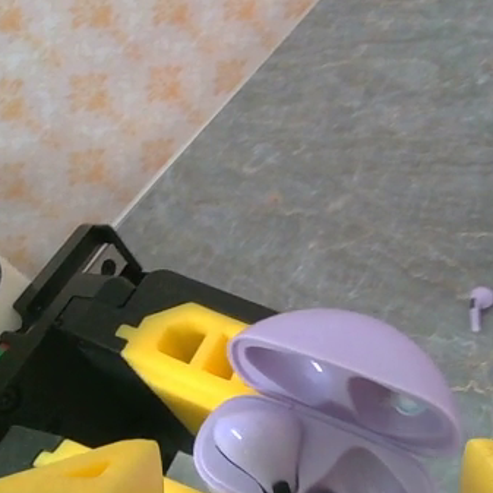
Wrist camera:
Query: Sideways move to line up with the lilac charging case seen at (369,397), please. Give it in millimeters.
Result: My estimate is 11 millimeters right.
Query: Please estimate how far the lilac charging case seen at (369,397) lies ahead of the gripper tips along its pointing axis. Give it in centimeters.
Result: 1.7 centimeters along the approach axis.
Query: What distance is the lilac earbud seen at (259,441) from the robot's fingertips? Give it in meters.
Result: The gap is 0.019 meters.
